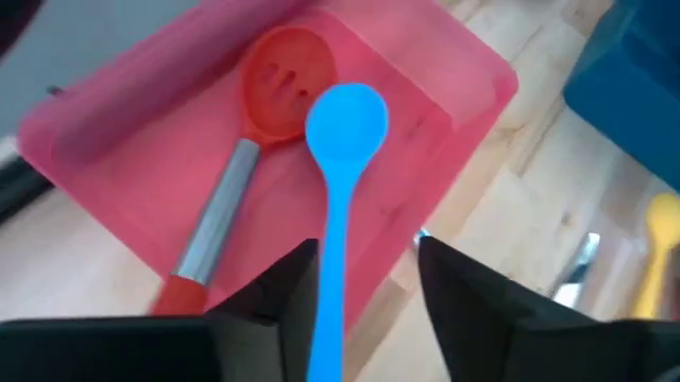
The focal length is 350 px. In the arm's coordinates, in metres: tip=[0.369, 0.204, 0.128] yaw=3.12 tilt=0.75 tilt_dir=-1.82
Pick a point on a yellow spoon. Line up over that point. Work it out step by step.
Yellow spoon: pixel (664, 206)
Going straight down, the gripper lands at: (338, 279)
Offset right in the image ≈ 0.332 m
Offset up in the image ≈ 0.085 m
Image right, in the arm's axes = (cos(yaw), sin(yaw)) = (cos(3.12), sin(3.12)) = (-1.000, 0.022)
Image up, in the arm's axes = (-sin(yaw), cos(yaw)) = (-0.022, -1.000)
Move = offset right · image right + offset up · image up = 0.332 · (-1.000, 0.022) + 0.085 · (-0.022, -1.000) = (-0.334, -0.078) m
New position = tip + move = (0.369, 0.204) + (-0.334, -0.078) = (0.035, 0.126) m
Distance to move = √((-0.334)² + (-0.078)²) = 0.343 m
Lined up before the move (within 0.02 m)? 0.343 ≥ 0.02, so no
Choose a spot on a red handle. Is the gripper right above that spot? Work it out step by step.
Red handle: pixel (183, 298)
Going straight down, the gripper lands at: (338, 279)
Offset right in the image ≈ -0.066 m
Offset up in the image ≈ -0.011 m
Image right, in the arm's axes = (cos(yaw), sin(yaw)) = (cos(3.12), sin(3.12)) = (-1.000, 0.022)
Image up, in the arm's axes = (-sin(yaw), cos(yaw)) = (-0.022, -1.000)
Move = offset right · image right + offset up · image up = -0.066 · (-1.000, 0.022) + (-0.011) · (-0.022, -1.000) = (0.066, 0.010) m
New position = tip + move = (0.369, 0.204) + (0.066, 0.010) = (0.435, 0.214) m
Distance to move = √(0.066² + 0.010²) = 0.067 m
Lined up (within 0.02 m)? 0.067 ≥ 0.02, so no
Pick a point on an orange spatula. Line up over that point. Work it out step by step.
Orange spatula: pixel (289, 64)
Going straight down, the gripper lands at: (338, 279)
Offset right in the image ≈ -0.030 m
Offset up in the image ≈ 0.168 m
Image right, in the arm's axes = (cos(yaw), sin(yaw)) = (cos(3.12), sin(3.12)) = (-1.000, 0.022)
Image up, in the arm's axes = (-sin(yaw), cos(yaw)) = (-0.022, -1.000)
Move = offset right · image right + offset up · image up = -0.030 · (-1.000, 0.022) + 0.168 · (-0.022, -1.000) = (0.026, -0.169) m
New position = tip + move = (0.369, 0.204) + (0.026, -0.169) = (0.395, 0.035) m
Distance to move = √(0.026² + (-0.169)²) = 0.171 m
Lined up before the move (within 0.02 m)? 0.171 ≥ 0.02, so no
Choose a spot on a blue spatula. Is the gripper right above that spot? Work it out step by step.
Blue spatula: pixel (347, 113)
Going straight down, the gripper lands at: (338, 279)
Offset right in the image ≈ 0.014 m
Offset up in the image ≈ 0.122 m
Image right, in the arm's axes = (cos(yaw), sin(yaw)) = (cos(3.12), sin(3.12)) = (-1.000, 0.022)
Image up, in the arm's axes = (-sin(yaw), cos(yaw)) = (-0.022, -1.000)
Move = offset right · image right + offset up · image up = 0.014 · (-1.000, 0.022) + 0.122 · (-0.022, -1.000) = (-0.017, -0.122) m
New position = tip + move = (0.369, 0.204) + (-0.017, -0.122) = (0.352, 0.082) m
Distance to move = √((-0.017)² + (-0.122)²) = 0.123 m
Lined up (within 0.02 m)? 0.123 ≥ 0.02, so no
